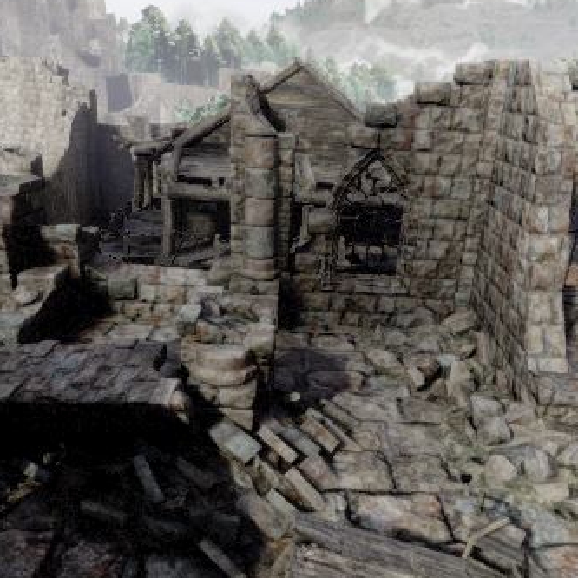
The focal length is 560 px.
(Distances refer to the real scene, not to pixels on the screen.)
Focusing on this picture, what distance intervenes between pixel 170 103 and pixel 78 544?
8268 cm

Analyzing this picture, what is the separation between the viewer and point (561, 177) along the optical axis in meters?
9.65

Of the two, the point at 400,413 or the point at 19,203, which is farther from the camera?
the point at 19,203

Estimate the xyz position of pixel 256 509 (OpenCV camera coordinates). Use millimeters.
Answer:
(-402, 2817, 6895)

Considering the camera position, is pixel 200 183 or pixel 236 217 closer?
pixel 236 217

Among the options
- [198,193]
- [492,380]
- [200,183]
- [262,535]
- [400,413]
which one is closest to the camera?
[262,535]

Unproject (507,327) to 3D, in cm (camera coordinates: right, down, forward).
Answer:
(421, 75, 1031)

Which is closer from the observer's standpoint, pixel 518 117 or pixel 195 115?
pixel 518 117

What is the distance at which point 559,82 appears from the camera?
10136 mm

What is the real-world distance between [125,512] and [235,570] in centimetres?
162

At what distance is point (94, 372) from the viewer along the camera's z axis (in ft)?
26.1

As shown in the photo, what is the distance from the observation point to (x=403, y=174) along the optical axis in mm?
12408

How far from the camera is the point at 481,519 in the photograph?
6311 mm

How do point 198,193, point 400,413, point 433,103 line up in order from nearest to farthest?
point 400,413
point 433,103
point 198,193

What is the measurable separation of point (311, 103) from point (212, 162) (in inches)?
162

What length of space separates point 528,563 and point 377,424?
3405 millimetres

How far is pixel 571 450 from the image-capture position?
312 inches

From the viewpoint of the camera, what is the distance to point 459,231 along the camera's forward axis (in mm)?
12759

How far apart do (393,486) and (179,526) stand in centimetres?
305

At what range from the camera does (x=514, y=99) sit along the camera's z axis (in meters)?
11.0

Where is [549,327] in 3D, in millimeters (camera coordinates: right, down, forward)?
(4617, 689, 9467)

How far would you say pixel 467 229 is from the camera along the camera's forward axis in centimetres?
1255

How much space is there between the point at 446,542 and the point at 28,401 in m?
5.84
